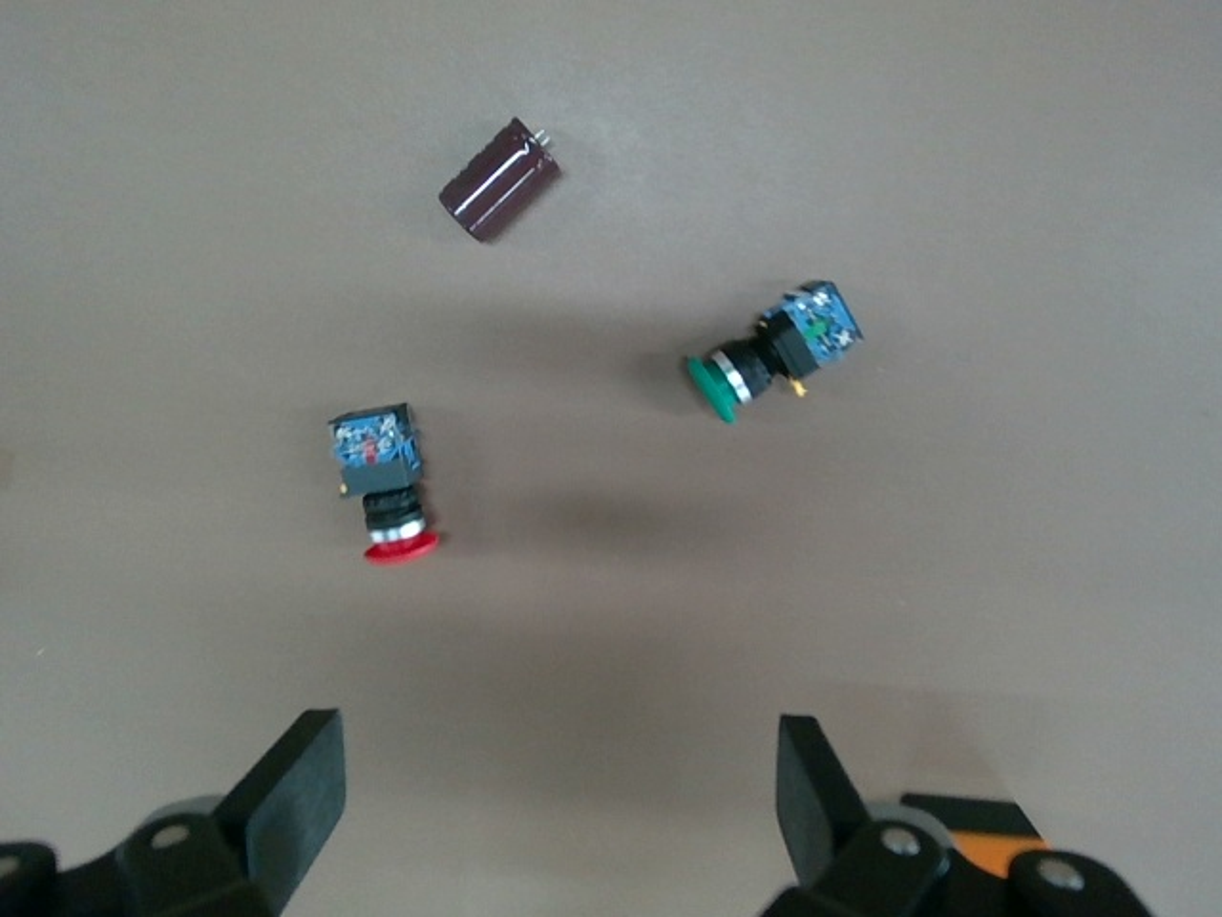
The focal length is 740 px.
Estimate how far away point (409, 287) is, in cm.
37.1
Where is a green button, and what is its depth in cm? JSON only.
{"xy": [774, 352], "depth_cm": 35.6}
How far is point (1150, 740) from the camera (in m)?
0.45
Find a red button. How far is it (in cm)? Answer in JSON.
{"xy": [379, 488], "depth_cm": 37.0}
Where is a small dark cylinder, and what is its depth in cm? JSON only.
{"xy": [501, 176], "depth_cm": 33.3}
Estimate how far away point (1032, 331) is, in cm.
37.6
